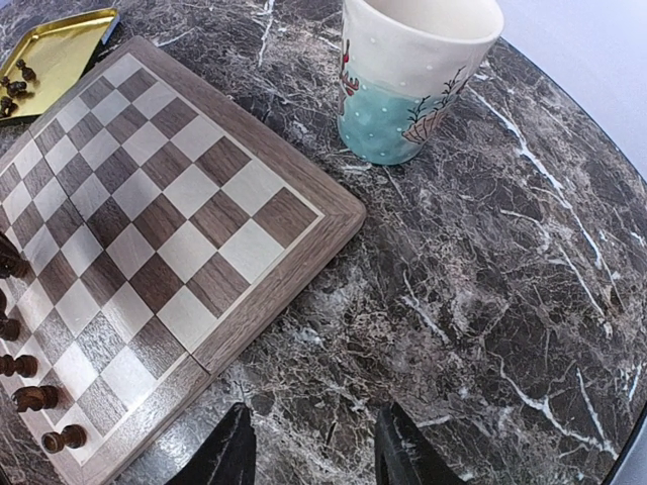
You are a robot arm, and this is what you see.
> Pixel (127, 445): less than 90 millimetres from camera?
No
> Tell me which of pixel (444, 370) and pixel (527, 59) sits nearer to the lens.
Pixel (444, 370)
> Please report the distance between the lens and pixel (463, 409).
213 millimetres
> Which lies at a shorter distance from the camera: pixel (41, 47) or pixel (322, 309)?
Pixel (322, 309)
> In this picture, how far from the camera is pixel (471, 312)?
235 millimetres
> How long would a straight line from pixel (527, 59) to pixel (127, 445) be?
545 millimetres
